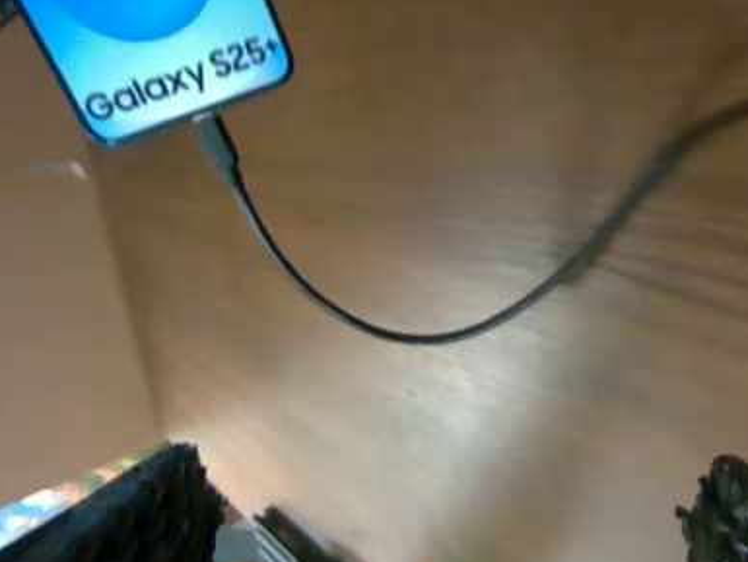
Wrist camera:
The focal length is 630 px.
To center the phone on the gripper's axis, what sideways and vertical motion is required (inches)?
Shift 4.0 inches to the left and 2.2 inches up.

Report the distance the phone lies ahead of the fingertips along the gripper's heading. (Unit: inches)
5.6 inches or so.

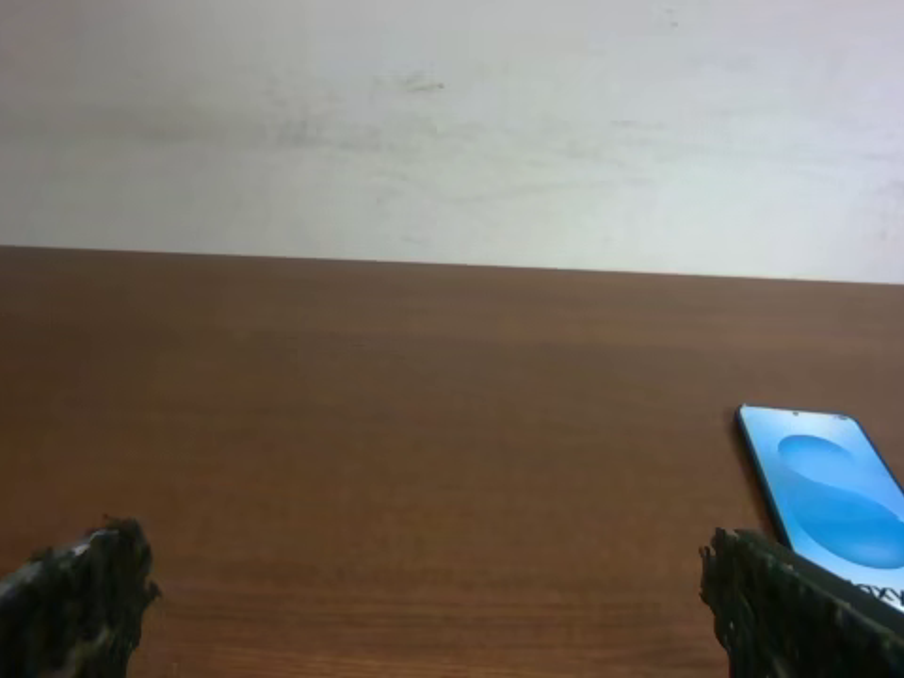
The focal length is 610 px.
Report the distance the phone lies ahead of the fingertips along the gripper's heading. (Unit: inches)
7.0 inches or so.

